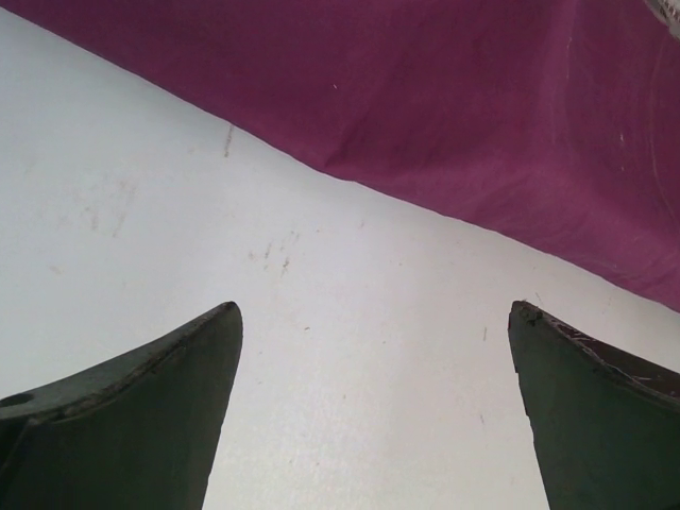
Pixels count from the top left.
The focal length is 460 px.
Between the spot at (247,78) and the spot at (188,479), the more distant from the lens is the spot at (247,78).
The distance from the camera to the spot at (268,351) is 280 millimetres.
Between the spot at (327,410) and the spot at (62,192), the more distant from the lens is the spot at (327,410).
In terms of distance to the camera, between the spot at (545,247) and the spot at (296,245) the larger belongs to the spot at (545,247).
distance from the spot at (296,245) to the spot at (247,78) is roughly 98 millimetres
